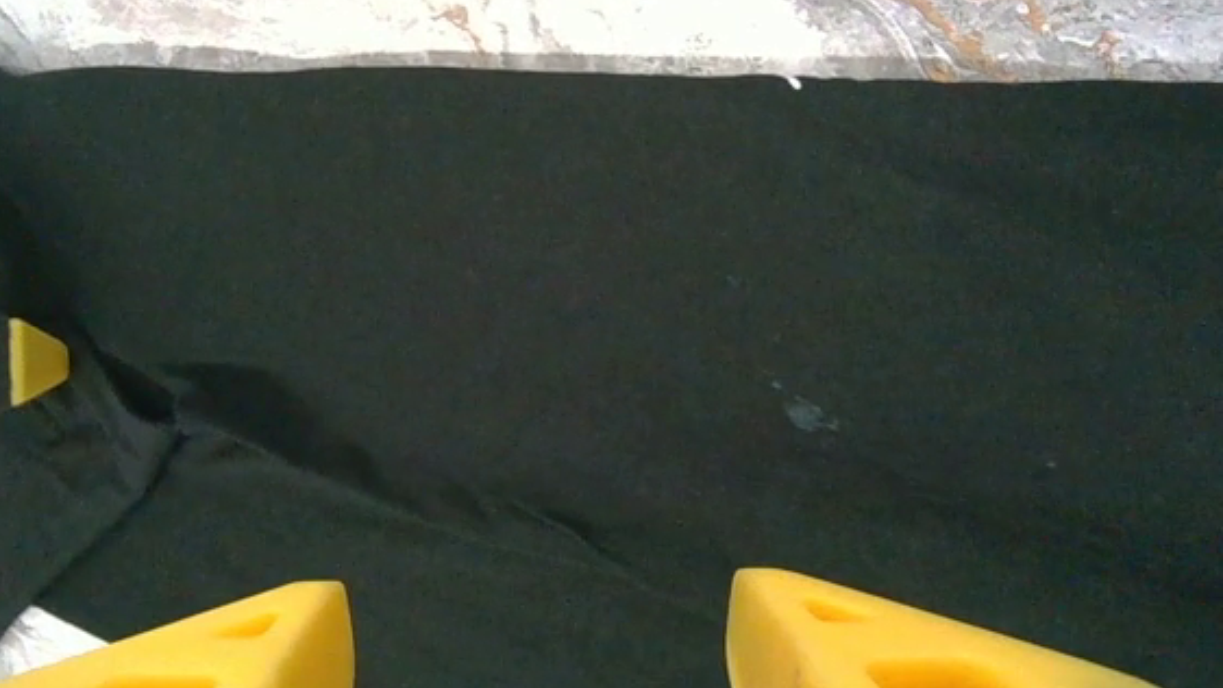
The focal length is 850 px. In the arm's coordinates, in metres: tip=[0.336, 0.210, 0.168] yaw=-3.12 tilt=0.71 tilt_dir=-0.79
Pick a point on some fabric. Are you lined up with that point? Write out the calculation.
Fabric: pixel (519, 355)
Spot straight below the gripper: (829, 449)
Offset right in the image: about -0.093 m
Offset up in the image: about 0.025 m
Image right, in the arm's axes = (cos(yaw), sin(yaw)) = (cos(-3.12), sin(-3.12)) = (-1.000, -0.022)
Image up, in the arm's axes = (-sin(yaw), cos(yaw)) = (0.022, -1.000)
Move = offset right * image right + offset up * image up = -0.093 * (-1.000, -0.022) + 0.025 * (0.022, -1.000) = (0.094, -0.023) m
Goal = tip + move = (0.336, 0.210) + (0.094, -0.023) = (0.430, 0.187) m
Distance to move = sqrt(0.094^2 + (-0.023)^2) = 0.097 m
Lined up (within 0.02 m)? 0.097 >= 0.02, so no
